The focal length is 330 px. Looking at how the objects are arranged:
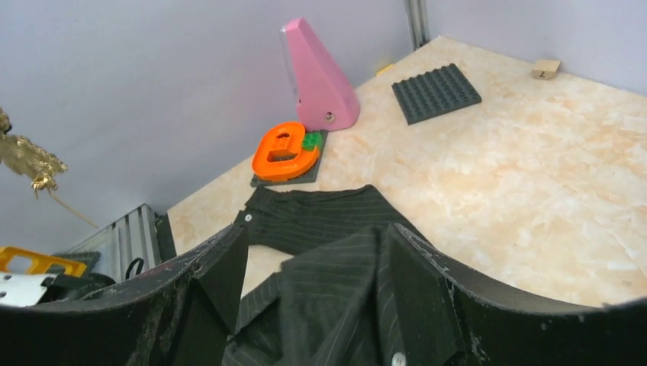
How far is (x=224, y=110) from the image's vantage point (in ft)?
2.199

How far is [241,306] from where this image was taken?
0.426m

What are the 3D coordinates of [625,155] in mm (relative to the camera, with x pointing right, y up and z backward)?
(381, 37, -412)

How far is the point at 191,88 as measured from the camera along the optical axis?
0.616 m

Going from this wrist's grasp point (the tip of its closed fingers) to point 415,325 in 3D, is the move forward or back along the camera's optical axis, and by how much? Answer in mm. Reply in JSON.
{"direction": "back", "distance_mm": 43}

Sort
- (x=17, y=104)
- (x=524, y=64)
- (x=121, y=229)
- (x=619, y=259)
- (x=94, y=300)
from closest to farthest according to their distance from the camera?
(x=94, y=300), (x=619, y=259), (x=17, y=104), (x=524, y=64), (x=121, y=229)

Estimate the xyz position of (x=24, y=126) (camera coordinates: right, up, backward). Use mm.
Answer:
(-483, 95, -526)

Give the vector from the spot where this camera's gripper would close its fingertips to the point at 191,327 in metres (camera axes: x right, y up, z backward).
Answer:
(-0.031, -0.018, 0.061)

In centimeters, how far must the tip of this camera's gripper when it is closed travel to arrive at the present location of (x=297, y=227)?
36.2

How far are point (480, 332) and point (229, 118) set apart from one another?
0.679 meters

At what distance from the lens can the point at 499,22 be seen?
1.954 ft

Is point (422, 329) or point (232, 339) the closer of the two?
point (422, 329)

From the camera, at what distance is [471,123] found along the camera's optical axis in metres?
0.536

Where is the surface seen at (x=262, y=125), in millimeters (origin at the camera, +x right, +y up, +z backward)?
(-136, 132, -726)

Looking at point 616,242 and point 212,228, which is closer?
point 616,242

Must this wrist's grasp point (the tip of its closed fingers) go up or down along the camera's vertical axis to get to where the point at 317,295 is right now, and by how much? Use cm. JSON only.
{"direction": "down", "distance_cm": 11.3}

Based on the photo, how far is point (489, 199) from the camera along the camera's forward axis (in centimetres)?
43.5

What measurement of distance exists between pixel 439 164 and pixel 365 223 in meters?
0.149

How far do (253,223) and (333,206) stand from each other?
137 mm

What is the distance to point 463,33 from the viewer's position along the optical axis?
681mm

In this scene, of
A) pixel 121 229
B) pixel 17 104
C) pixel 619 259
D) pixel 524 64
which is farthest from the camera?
pixel 121 229

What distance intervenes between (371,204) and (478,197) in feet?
0.475

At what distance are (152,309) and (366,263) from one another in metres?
0.357

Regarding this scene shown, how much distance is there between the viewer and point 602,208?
14.90 inches

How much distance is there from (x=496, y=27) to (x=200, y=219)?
65.2cm

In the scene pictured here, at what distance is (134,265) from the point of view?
0.536 meters

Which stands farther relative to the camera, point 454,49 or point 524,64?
point 454,49
